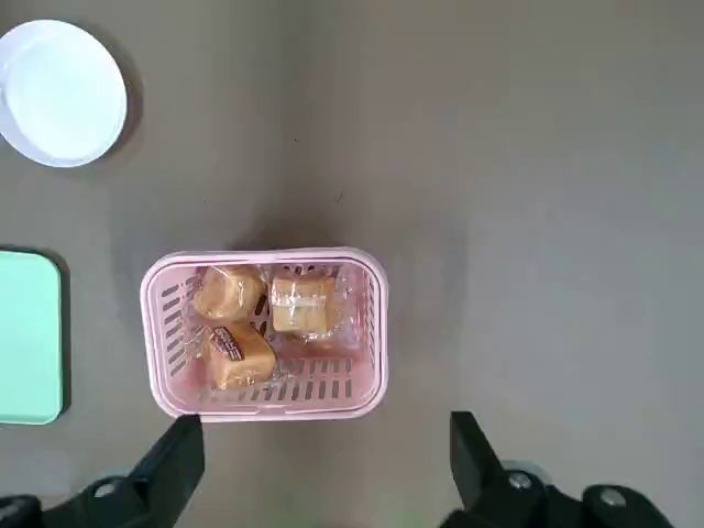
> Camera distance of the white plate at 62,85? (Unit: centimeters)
Roughly 56.6 centimeters.
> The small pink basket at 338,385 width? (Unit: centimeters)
It's about 27.5 centimeters across.
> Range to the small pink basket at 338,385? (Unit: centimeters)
The camera is 56.4 centimeters from the small pink basket at 338,385.
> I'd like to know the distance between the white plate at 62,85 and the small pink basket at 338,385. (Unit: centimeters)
54.5 centimeters
